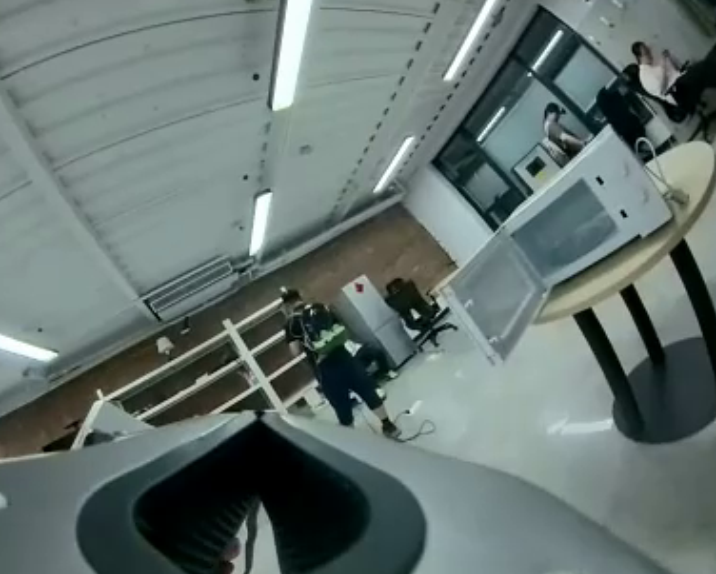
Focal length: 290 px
Query: Tell me the distance from the viewpoint to the point at column 326, row 149. Round it. Say it as you would aloud.
Result: Three hundred eighty-nine centimetres.
Query: What's the depth to the point at column 120, row 124? Round it. Say it as you would aloud.
Result: One hundred forty-six centimetres.
Query: How much more distant than the point at column 492, row 313 is the point at column 259, row 6? Round it. Say it as you would aloud.
Result: Sixty-five centimetres.
Query: The point at column 120, row 124 to the point at column 492, row 313, how far? Round it. Say it as you would aloud.
Result: Two hundred fifty-two centimetres.
Query: Could you tell me how far apart the point at column 259, row 6 and the point at column 486, row 323 really are? Round it. Say it as you would aloud.
Result: Two hundred forty-three centimetres.
Query: The point at column 391, row 23 or the point at column 486, row 323: which one is farther away from the camera?
Result: The point at column 391, row 23.
